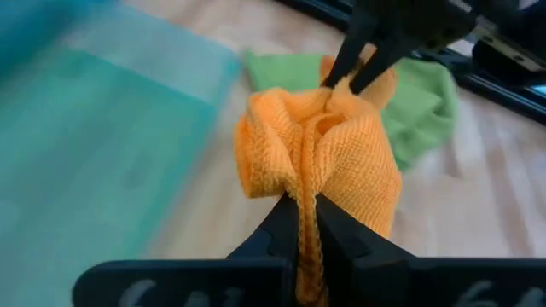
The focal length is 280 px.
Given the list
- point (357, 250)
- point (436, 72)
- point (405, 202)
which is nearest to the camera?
point (357, 250)

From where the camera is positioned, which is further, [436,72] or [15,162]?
[436,72]

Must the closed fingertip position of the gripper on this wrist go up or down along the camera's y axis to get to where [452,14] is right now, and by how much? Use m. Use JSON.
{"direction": "up", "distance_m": 0.094}

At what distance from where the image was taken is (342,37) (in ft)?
1.43

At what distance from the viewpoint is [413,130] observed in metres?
0.35

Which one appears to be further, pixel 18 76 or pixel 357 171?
pixel 18 76

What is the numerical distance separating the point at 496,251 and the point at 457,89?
280 mm

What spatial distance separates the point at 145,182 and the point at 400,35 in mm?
211

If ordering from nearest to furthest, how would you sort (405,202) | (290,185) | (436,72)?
(290,185) → (405,202) → (436,72)

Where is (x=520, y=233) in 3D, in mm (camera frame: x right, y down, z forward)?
(298, 93, 332)

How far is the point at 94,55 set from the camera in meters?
0.27

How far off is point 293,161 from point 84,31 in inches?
11.87

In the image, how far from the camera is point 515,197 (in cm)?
36.7

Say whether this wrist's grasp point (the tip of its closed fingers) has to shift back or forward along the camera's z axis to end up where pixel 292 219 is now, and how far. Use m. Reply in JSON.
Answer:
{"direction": "back", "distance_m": 0.030}

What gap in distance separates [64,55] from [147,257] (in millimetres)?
215

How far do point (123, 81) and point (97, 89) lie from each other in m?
0.02

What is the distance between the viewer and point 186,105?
27.7 cm

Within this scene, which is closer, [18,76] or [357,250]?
[357,250]

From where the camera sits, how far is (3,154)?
204 millimetres

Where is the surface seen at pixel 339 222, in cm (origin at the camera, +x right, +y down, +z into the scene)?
(1.8, 1.8, 7.7)

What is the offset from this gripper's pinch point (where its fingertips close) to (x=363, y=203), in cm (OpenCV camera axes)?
(2.6, 0.0, 0.4)

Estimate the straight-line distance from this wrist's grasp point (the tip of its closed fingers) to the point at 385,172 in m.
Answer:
0.04

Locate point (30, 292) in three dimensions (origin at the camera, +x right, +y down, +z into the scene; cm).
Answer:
(-15.1, 8.4, 16.8)

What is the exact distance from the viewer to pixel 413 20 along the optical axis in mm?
151

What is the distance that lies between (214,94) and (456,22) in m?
0.22

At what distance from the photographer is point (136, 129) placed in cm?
24.7

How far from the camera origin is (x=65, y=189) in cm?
20.4
